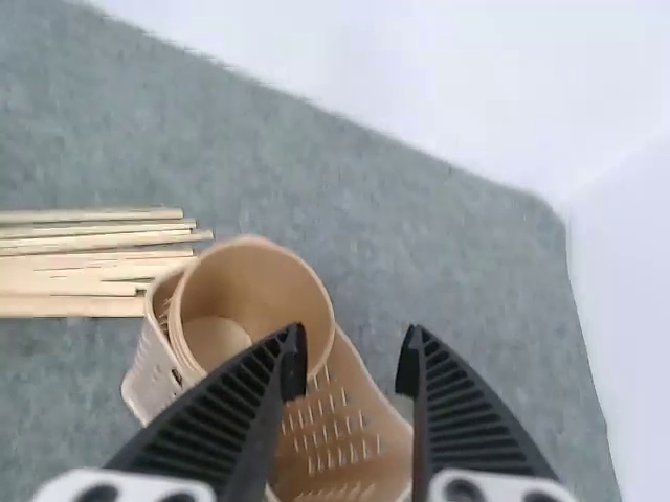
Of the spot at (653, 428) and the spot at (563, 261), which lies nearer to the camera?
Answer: spot at (653, 428)
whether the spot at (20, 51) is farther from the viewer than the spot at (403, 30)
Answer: No
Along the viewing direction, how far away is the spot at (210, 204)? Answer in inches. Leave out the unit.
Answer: 16.8
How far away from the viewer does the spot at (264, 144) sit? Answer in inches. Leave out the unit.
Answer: 19.0
